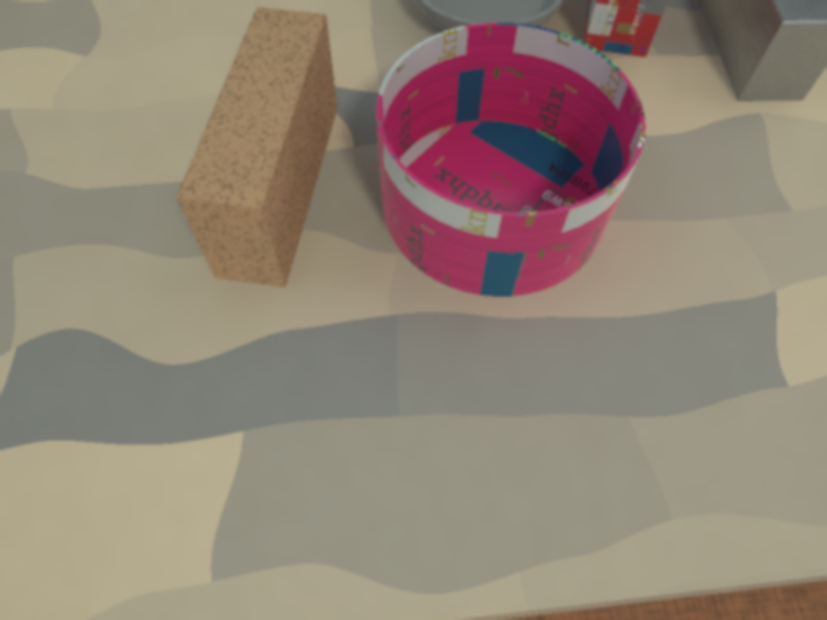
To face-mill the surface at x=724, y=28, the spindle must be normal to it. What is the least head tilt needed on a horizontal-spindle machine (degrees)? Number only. 0
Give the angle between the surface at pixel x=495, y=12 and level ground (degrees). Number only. 0
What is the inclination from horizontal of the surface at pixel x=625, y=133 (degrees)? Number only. 90
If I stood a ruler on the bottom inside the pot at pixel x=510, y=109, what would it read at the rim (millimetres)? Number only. 52
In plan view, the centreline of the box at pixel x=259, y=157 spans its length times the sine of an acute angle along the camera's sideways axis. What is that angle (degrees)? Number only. 8
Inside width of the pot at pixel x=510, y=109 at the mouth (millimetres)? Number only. 97
